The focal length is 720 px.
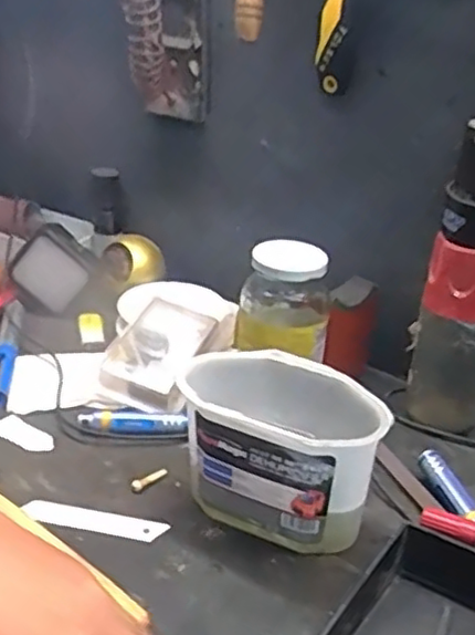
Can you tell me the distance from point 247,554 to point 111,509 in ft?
0.34

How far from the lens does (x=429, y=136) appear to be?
60.7 cm

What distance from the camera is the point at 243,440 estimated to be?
1.484ft

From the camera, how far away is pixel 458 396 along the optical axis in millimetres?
613

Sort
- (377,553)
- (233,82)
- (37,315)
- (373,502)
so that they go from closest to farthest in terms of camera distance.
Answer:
(377,553), (373,502), (233,82), (37,315)

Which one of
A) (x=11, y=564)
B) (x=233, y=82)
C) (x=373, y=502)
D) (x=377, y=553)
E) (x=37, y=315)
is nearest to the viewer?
(x=11, y=564)

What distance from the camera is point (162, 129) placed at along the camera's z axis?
73.9cm

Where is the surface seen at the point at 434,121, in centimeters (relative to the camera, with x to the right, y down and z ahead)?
(16.0, -15.7, 59.6)

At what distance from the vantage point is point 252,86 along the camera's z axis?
2.218ft

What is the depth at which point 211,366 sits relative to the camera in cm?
50.4

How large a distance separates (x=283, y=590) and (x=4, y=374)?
0.35 meters

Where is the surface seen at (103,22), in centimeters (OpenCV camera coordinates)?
(-11.8, -26.0, 69.6)

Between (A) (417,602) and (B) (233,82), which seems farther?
(B) (233,82)

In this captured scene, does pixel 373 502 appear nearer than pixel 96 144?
Yes

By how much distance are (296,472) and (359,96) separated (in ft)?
1.17

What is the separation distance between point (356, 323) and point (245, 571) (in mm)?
315

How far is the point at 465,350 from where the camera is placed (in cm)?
56.9

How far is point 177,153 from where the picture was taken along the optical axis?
0.74m

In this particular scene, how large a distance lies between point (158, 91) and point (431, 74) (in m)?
0.26

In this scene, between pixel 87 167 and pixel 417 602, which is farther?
pixel 87 167

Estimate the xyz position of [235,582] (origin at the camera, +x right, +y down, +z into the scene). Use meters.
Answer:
(-0.002, 0.171, 0.451)

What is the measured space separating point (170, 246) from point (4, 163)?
0.974 feet

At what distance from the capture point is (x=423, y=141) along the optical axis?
2.013 feet
